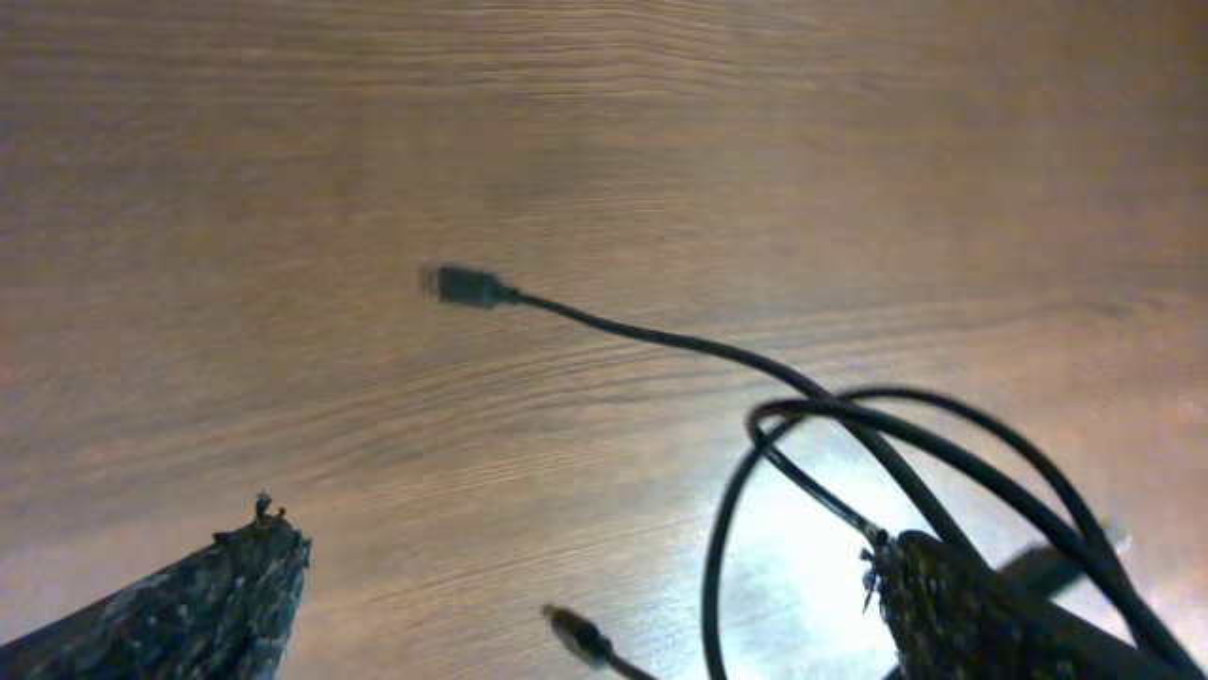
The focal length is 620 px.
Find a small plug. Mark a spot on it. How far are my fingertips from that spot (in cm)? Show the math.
Where the fingertips would meet: pixel (598, 558), depth ≈ 9.5 cm
Small plug: pixel (455, 284), depth ≈ 29.6 cm
Ahead = object depth - fingertip depth = 29.6 - 9.5 = 20.1 cm
Right of the fingertips ≈ -7.1 cm
Down from the fingertips ≈ -6.1 cm
Total distance = sqrt(ahead^2 + right^2 + down^2) = sqrt(20.1^2 + (-7.1)^2 + (-6.1)^2) = 22.2 cm
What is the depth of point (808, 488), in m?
0.37
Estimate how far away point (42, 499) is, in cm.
24.3
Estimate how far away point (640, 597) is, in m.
0.33
